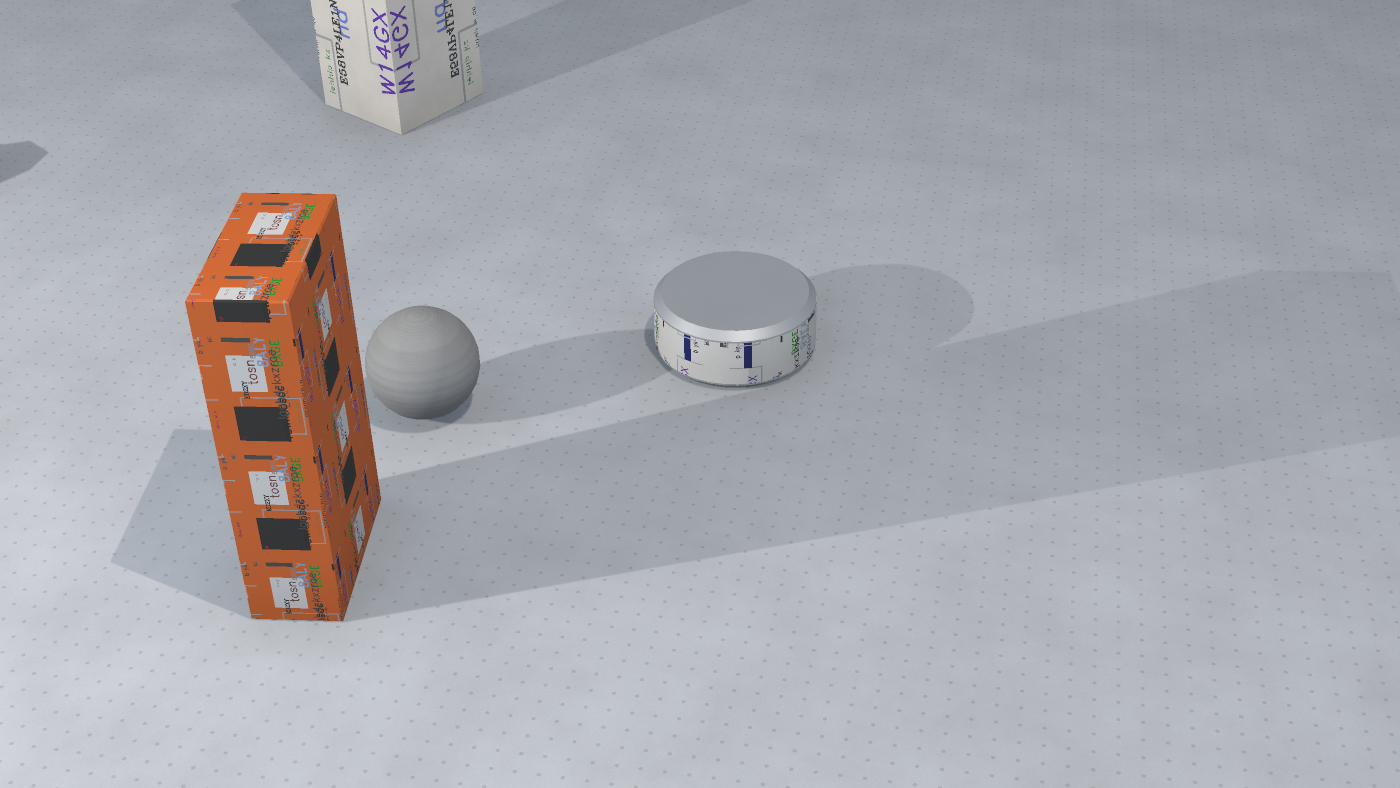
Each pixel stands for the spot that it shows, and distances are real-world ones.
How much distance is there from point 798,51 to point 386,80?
11.38 inches

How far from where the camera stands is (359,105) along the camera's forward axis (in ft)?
3.90

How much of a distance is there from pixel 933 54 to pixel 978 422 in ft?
1.39

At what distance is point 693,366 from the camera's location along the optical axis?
0.94m

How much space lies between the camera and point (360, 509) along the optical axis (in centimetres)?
83.4

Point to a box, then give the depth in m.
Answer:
[287, 402], 0.738 m

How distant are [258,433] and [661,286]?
27.5cm

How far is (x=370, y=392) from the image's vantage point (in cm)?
94.8

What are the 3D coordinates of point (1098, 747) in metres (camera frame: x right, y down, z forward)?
(0.160, 0.142, 0.741)

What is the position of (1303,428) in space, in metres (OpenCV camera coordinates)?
(0.298, 0.017, 0.911)

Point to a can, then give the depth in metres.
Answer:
[735,319], 0.934 metres

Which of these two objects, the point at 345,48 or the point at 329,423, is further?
the point at 345,48

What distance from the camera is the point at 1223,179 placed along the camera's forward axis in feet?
3.66

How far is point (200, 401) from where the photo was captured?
0.94 m

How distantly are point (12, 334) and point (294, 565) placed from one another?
0.30 metres

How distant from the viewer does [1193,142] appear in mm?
1154

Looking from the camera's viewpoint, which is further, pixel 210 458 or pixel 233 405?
pixel 210 458

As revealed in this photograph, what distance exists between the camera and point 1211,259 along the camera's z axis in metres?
1.04

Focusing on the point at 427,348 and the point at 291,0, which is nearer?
the point at 427,348
